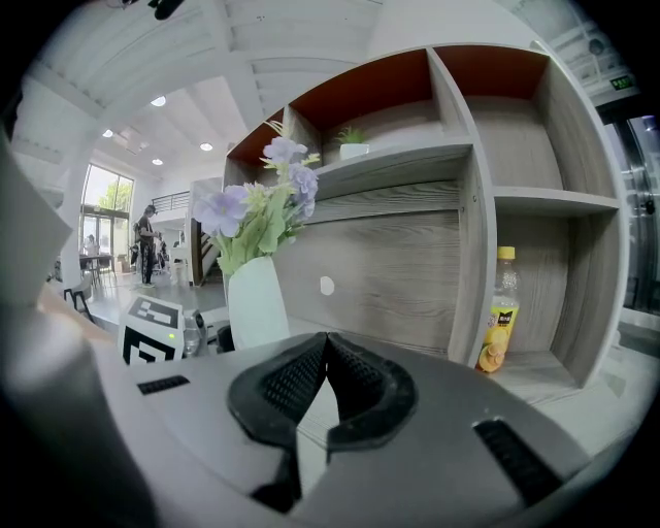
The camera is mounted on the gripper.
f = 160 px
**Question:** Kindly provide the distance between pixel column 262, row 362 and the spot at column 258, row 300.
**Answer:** 10.2 centimetres.

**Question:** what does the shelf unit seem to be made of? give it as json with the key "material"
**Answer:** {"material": "wood or wood-look board"}

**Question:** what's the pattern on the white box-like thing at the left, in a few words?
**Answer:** black and white blocky marker pattern

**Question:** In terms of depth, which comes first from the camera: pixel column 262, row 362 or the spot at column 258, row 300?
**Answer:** Pixel column 262, row 362.

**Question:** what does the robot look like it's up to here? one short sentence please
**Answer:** the gripper is facing a shelf unit with its jaws empty, maybe about to pick something up or put something away.

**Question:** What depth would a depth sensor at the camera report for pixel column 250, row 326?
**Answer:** 15.2 centimetres.

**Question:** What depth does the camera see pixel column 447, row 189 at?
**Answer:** 23.0 centimetres.

